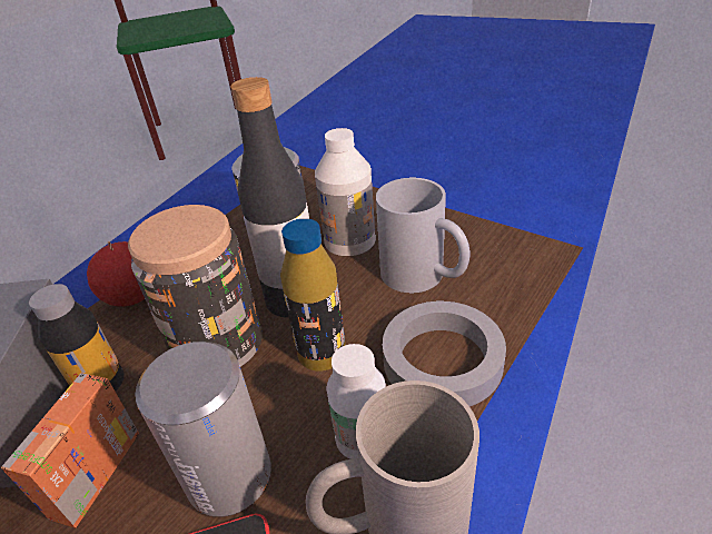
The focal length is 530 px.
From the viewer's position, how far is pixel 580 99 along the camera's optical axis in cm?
90.0

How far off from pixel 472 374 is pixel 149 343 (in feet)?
1.038

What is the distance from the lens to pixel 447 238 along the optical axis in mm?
628

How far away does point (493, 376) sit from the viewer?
0.439 meters

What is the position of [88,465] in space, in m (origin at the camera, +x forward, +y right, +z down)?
(0.393, -0.199, 0.148)

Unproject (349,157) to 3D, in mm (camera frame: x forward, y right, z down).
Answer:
(556, -7, -114)

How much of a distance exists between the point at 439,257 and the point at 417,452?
22.7 centimetres

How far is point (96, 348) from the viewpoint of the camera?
0.454 meters

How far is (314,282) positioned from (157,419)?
0.523 feet

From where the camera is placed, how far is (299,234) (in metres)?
0.410

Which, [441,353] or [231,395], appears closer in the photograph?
[231,395]

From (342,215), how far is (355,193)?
0.030 meters

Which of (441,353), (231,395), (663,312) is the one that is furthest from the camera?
(663,312)

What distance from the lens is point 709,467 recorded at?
102.1 centimetres

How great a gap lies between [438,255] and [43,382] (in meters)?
0.383

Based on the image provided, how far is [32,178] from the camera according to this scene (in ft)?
7.146

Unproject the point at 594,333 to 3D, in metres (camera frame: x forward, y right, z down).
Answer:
(1.301, 0.577, 0.160)

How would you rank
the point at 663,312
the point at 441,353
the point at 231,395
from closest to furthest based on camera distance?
the point at 231,395 → the point at 441,353 → the point at 663,312

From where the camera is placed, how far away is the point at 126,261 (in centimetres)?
54.0

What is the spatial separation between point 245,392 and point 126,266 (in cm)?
26.3

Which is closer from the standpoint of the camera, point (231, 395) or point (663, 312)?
point (231, 395)

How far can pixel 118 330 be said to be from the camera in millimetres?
548

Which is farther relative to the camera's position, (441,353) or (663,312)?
(663,312)
